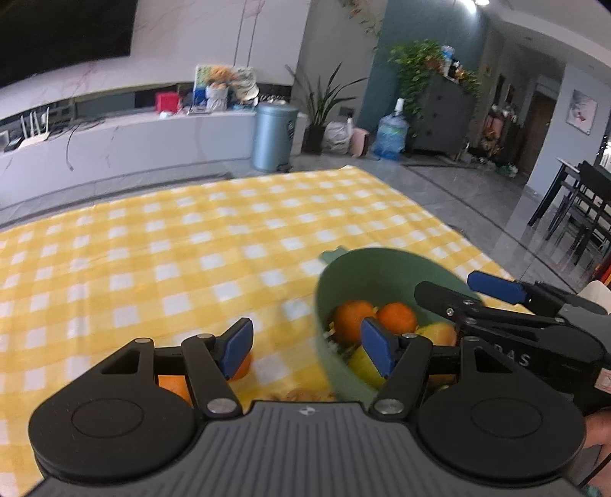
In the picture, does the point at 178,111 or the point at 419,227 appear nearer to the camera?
the point at 419,227

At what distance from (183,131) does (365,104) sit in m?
1.689

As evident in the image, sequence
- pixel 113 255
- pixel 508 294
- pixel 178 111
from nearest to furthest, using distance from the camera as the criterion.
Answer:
pixel 508 294
pixel 113 255
pixel 178 111

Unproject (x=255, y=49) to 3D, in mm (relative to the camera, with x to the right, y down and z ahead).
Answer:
(-349, -1392, 1532)

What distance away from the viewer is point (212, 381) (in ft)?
0.244

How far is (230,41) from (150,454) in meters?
2.023

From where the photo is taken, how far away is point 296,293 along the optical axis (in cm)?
34.2

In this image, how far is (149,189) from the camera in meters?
1.296

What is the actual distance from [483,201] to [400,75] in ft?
4.779

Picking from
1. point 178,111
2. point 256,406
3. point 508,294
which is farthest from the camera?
point 178,111

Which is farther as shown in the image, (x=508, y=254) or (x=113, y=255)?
(x=508, y=254)

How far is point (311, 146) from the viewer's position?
2.058 metres

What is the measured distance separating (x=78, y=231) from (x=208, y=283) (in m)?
0.256

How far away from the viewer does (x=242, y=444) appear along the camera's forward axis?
45 mm

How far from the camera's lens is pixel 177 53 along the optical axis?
4.173ft

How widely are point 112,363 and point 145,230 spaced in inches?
14.36

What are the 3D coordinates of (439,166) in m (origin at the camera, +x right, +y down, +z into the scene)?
(1.466, -0.992, 2.799)

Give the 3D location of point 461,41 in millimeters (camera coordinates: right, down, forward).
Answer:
(1918, -2677, 2384)

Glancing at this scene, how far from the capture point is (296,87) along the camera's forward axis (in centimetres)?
189.2

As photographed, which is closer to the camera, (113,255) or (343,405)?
(343,405)

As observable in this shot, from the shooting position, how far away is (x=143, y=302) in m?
0.281

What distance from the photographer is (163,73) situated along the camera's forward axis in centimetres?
130.9

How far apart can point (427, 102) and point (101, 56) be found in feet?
8.960
